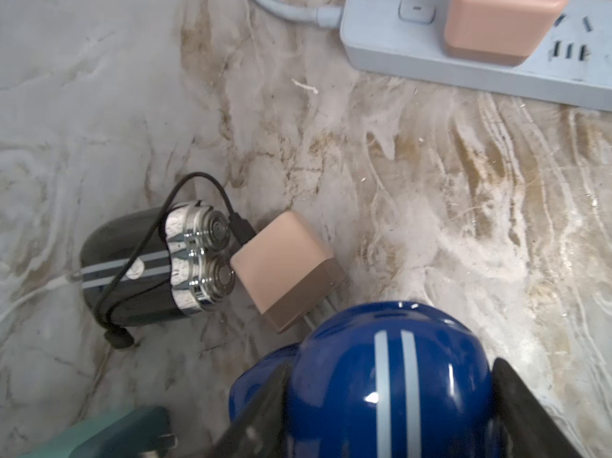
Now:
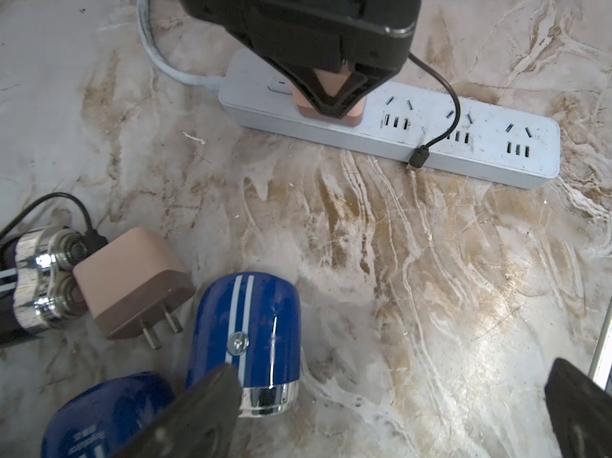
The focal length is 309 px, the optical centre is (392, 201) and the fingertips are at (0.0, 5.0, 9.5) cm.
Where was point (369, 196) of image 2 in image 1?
[516, 151]
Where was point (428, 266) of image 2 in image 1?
[591, 237]
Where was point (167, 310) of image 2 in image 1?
[325, 298]
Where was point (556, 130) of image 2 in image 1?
out of view
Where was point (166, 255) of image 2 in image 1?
[317, 241]
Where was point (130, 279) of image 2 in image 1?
[292, 272]
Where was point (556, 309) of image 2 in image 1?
out of view
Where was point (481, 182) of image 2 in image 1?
out of view
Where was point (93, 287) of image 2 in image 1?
[254, 278]
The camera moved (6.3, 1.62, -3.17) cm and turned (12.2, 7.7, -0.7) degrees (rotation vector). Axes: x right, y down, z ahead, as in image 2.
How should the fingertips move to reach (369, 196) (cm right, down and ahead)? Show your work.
In image 1: (516, 151)
Lens distortion: small
With the camera's turn undone = (516, 151) rotated by (-12.2, -7.7, 0.7) degrees = (469, 219)
Disparity in x = 469 - 369 = 100 px
Pixels from centre = 469 - 392 = 77 px
Depth = (focal length * move right - pixels from centre * move ahead) / disparity = (309 * 6.3 - 77 * (-3.17)) / 100 = (1946.7 - (-244.09)) / 100 = 2190.79 / 100 = 21.9 cm
Right of the camera = (x - centre x) * depth / focal length = (369 - 392) * 21.9 / 309 = -1.6 cm
Down from the camera = (y - centre y) * depth / focal length = (196 - 201) * 21.9 / 309 = -0.4 cm
Offset = (right, down, depth) - fingertips = (-1.6, -0.4, 21.9) - (0.0, 5.0, 9.5) = (-1.6, -5.4, 12.4) cm
Between the fingers? no
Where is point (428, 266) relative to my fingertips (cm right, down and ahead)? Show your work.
In image 1: (591, 237)
Lens distortion: small
With the camera's turn undone = (591, 237) rotated by (-12.2, -7.7, 0.7) degrees = (543, 303)
Disparity in x = 543 - 428 = 115 px
Pixels from centre = 543 - 392 = 151 px
Depth = (focal length * move right - pixels from centre * move ahead) / disparity = (309 * 6.3 - 151 * (-3.17)) / 115 = (1946.7 - (-478.67)) / 115 = 2425.37 / 115 = 21.1 cm
Right of the camera ≈ 2.4 cm
Down from the camera ≈ 4.1 cm
Offset = (right, down, depth) - fingertips = (2.4, 4.1, 21.1) - (0.0, 5.0, 9.5) = (2.4, -0.9, 11.6) cm
Between the fingers? no
